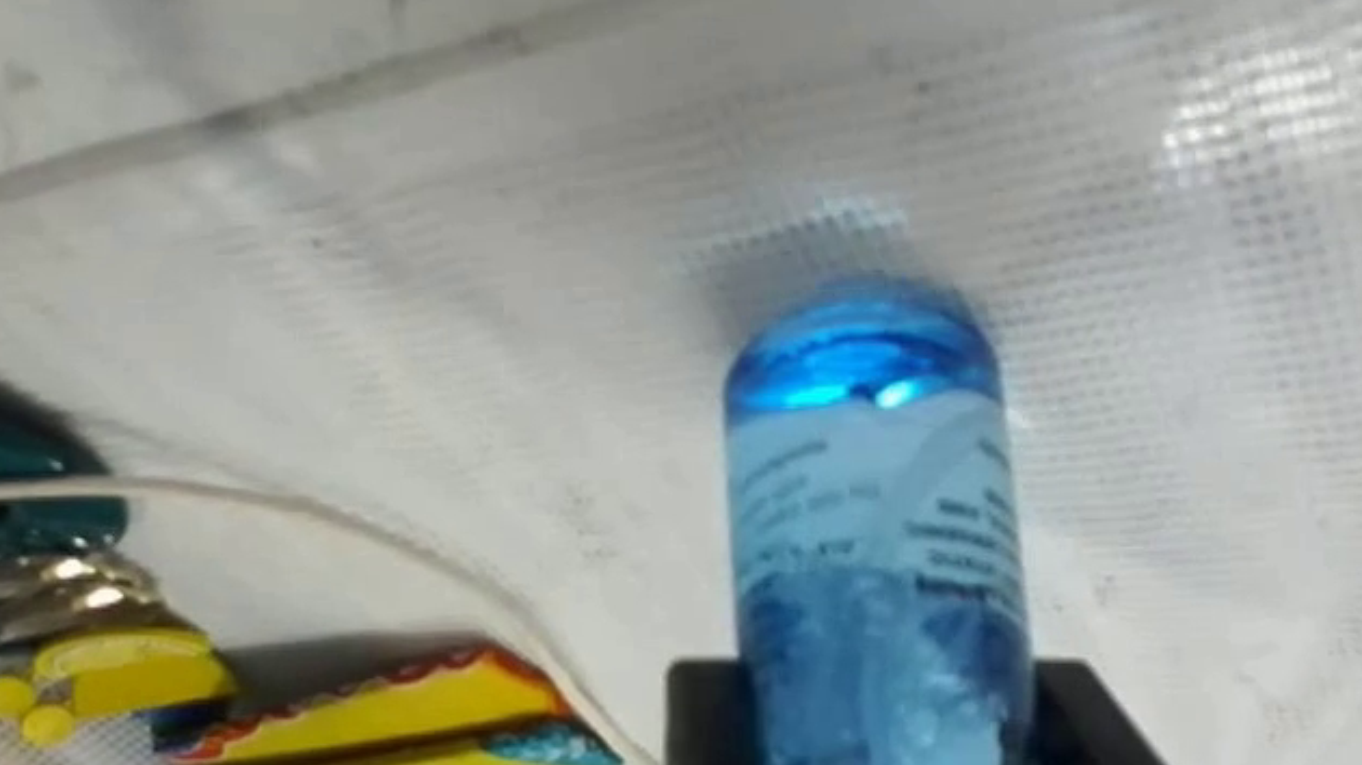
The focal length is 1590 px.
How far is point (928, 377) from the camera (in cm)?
15.9
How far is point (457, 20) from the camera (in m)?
0.152
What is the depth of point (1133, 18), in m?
0.133
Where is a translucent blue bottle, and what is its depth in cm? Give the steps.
Position in the image: (872, 495)
Edge pixels: (753, 718), (1033, 679)
Size in pixels = √((1033 − 753)² + (718 − 679)²) = 283 px
Actual size ≈ 2.7 cm
Depth = focal length × actual size / size in pixels = 1590 × 2.7 / 283 = 15.2 cm
